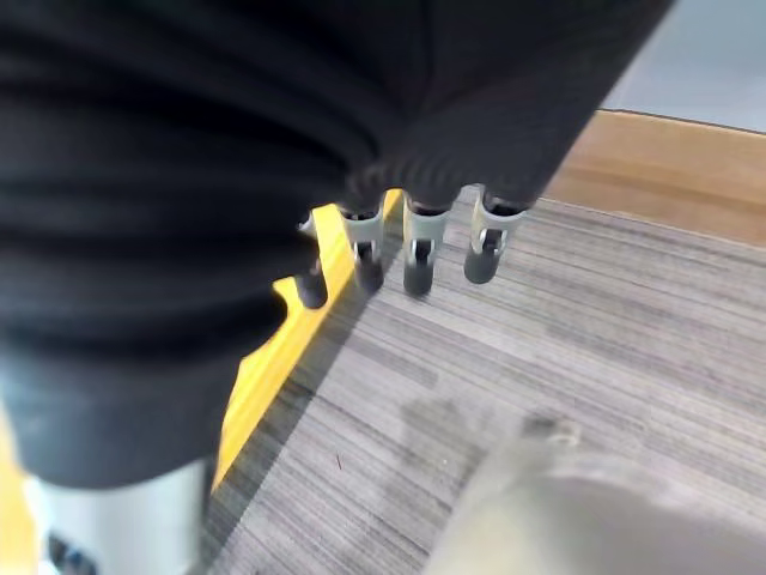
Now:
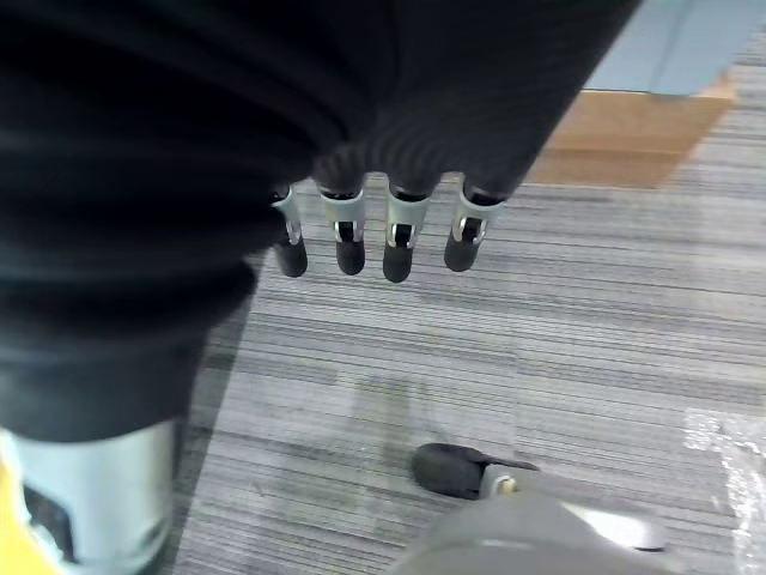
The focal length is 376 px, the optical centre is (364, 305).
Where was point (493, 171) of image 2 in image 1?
on the gripper
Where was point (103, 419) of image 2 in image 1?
on the gripper
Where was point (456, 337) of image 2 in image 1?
[576, 381]
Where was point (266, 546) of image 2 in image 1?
[330, 515]
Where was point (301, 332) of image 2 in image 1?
[414, 330]
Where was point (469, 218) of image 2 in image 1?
moved
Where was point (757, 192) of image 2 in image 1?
out of view
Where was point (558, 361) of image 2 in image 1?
[691, 441]
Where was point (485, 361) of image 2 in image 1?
[603, 415]
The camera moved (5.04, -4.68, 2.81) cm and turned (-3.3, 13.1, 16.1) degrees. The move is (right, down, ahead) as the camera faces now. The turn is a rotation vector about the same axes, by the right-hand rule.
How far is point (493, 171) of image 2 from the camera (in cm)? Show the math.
Same point in image 1: it moves with the camera, so can't triangulate
Depth by eye ~ 10.7 cm
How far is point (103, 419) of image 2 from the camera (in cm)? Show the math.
Same point in image 1: it moves with the camera, so can't triangulate
Depth by eye ~ 6.2 cm
